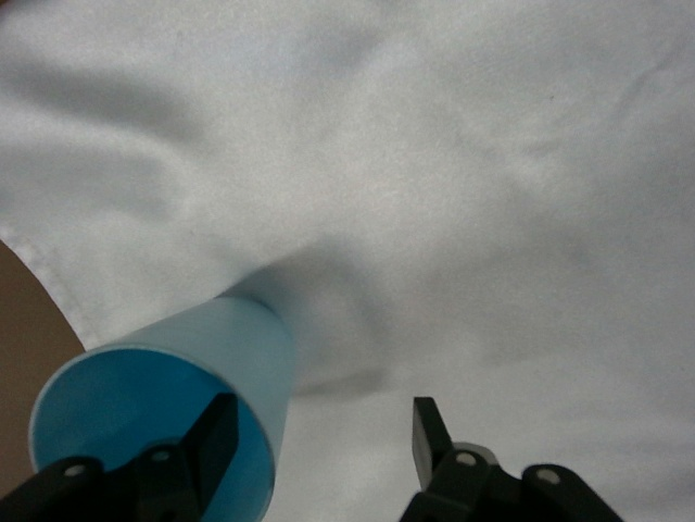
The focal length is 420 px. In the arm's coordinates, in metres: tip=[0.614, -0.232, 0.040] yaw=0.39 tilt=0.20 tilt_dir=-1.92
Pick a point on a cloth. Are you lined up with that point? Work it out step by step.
Cloth: at (450, 185)
Spot straight below the gripper: (340, 376)
Error right in the image ≈ 0.049 m
Error up in the image ≈ 0.089 m
Image right, in the arm's axes = (cos(yaw), sin(yaw)) = (cos(0.39), sin(0.39)) = (0.925, 0.380)
Image up, in the arm's axes = (-sin(yaw), cos(yaw)) = (-0.380, 0.925)
Move = error right × image right + error up × image up = 0.049 × (0.925, 0.380) + 0.089 × (-0.380, 0.925) = (0.012, 0.101) m
Goal = tip + move = (0.614, -0.232) + (0.012, 0.101) = (0.626, -0.131) m
Length of the move = √(0.012² + 0.101²) = 0.102 m
Lined up (within 0.02 m)? 0.102 ≥ 0.02, so no
